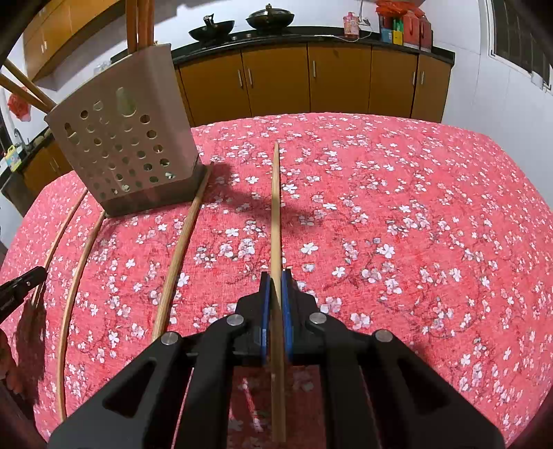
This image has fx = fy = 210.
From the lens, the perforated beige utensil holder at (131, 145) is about 13.9 cm away.
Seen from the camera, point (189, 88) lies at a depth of 102.5 cm.
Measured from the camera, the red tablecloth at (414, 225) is 14.8 cm away.
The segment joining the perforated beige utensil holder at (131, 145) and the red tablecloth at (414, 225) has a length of 24.4 cm.
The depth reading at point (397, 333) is 9.9 cm.
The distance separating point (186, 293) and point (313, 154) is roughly 18.5 cm.
